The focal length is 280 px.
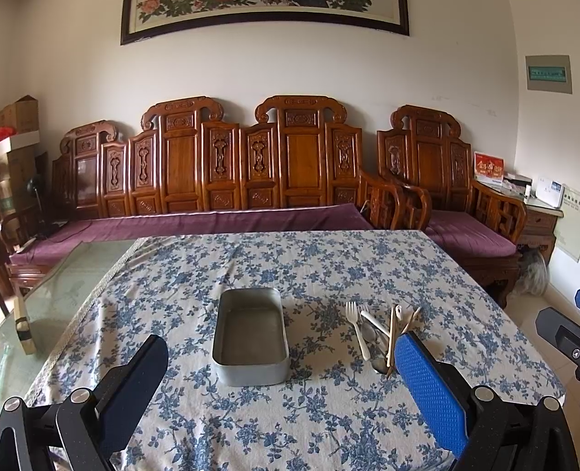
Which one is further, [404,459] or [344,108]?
[344,108]

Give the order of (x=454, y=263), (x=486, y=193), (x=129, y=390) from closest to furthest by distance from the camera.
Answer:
(x=129, y=390) < (x=454, y=263) < (x=486, y=193)

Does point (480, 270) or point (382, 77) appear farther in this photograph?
point (382, 77)

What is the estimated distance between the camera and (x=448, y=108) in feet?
5.01

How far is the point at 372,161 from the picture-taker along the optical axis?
5.356 ft

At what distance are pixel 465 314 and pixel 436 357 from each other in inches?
7.17

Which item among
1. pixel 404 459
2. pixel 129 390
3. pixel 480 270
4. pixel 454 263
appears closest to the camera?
pixel 129 390

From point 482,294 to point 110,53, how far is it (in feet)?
7.46

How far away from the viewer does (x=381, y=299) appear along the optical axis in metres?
0.62

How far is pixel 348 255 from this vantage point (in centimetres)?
81.9

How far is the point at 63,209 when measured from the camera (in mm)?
1500

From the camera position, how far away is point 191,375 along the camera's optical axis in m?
0.41

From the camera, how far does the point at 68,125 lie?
1.41m

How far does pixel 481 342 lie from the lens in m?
0.46

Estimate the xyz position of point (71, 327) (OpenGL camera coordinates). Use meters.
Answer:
(-0.512, -0.205, -0.483)

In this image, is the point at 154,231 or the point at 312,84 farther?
the point at 312,84

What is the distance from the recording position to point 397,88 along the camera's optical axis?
1493 millimetres

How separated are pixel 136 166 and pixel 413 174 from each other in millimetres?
1700

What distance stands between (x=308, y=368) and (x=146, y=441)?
0.967ft

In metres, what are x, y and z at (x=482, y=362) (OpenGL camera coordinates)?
(0.382, -0.239, -0.415)

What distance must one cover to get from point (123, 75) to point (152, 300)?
1.59m

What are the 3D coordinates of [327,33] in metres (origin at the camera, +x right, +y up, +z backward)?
(0.234, 1.220, -1.360)

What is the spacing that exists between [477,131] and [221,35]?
1792 millimetres
